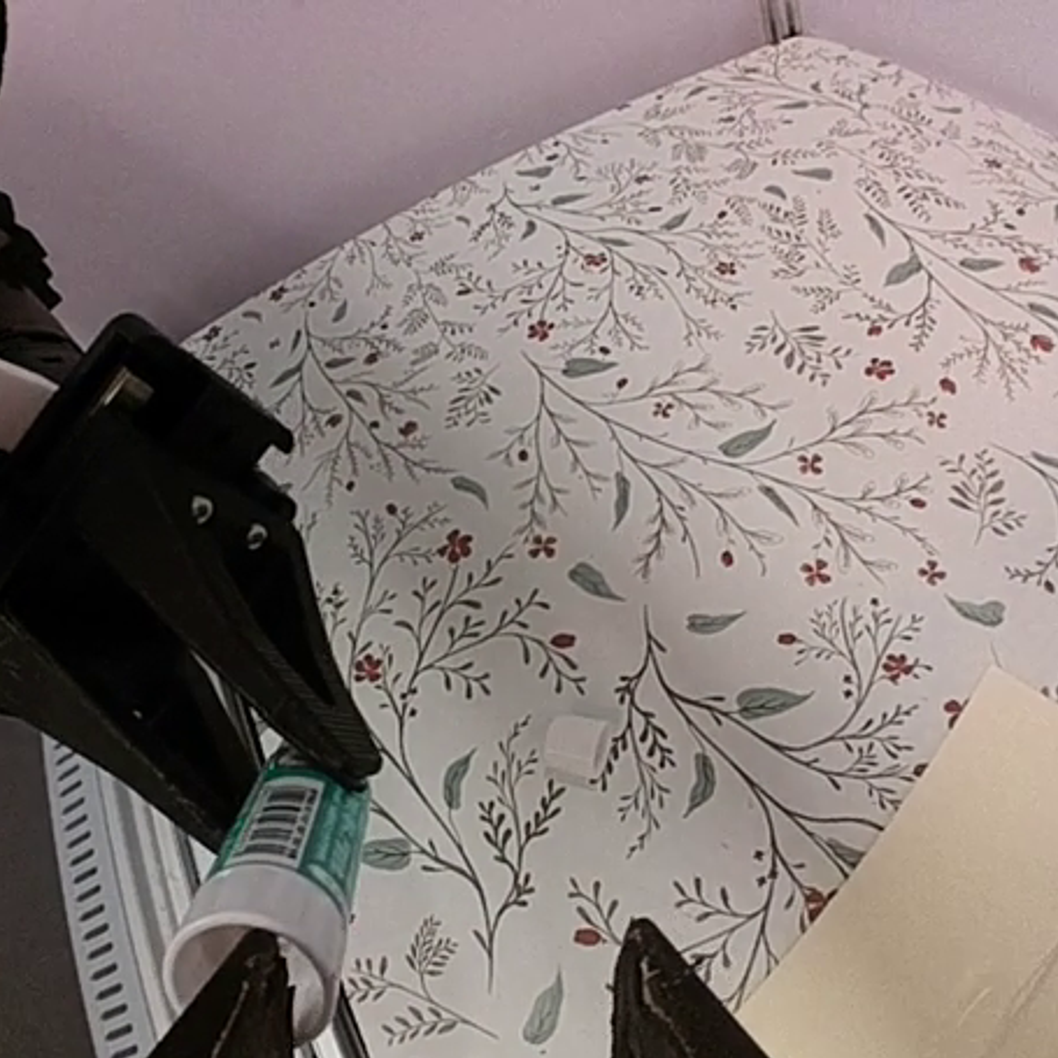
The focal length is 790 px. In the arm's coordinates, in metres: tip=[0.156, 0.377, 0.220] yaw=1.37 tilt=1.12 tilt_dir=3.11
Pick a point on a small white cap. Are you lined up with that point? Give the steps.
Small white cap: at (577, 738)
Going straight down, the gripper lands at: (642, 1019)
Offset right in the image: about -0.011 m
Offset up in the image: about 0.111 m
Image right, in the arm's axes = (cos(yaw), sin(yaw)) = (cos(1.37), sin(1.37)) = (0.199, 0.980)
Image up, in the arm's axes = (-sin(yaw), cos(yaw)) = (-0.980, 0.199)
Move = offset right * image right + offset up * image up = -0.011 * (0.199, 0.980) + 0.111 * (-0.980, 0.199) = (-0.111, 0.011) m
Target = tip + move = (0.156, 0.377) + (-0.111, 0.011) = (0.045, 0.388) m
Length of the move = sqrt((-0.111)^2 + 0.011^2) = 0.112 m
Lined up (within 0.02 m)? 0.112 >= 0.02, so no
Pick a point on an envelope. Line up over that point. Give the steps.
Envelope: at (989, 970)
Going straight down, the gripper lands at: (642, 1019)
Offset right in the image: about 0.131 m
Offset up in the image: about -0.010 m (as if seen from straight overhead; perspective puts the point's pixel above the landing spot)
Image right, in the arm's axes = (cos(yaw), sin(yaw)) = (cos(1.37), sin(1.37)) = (0.199, 0.980)
Image up, in the arm's axes = (-sin(yaw), cos(yaw)) = (-0.980, 0.199)
Move = offset right * image right + offset up * image up = 0.131 * (0.199, 0.980) + (-0.010) * (-0.980, 0.199) = (0.036, 0.126) m
Target = tip + move = (0.156, 0.377) + (0.036, 0.126) = (0.192, 0.503) m
Length of the move = sqrt(0.036^2 + 0.126^2) = 0.131 m
Lined up before the move (within 0.02 m)? 0.131 >= 0.02, so no
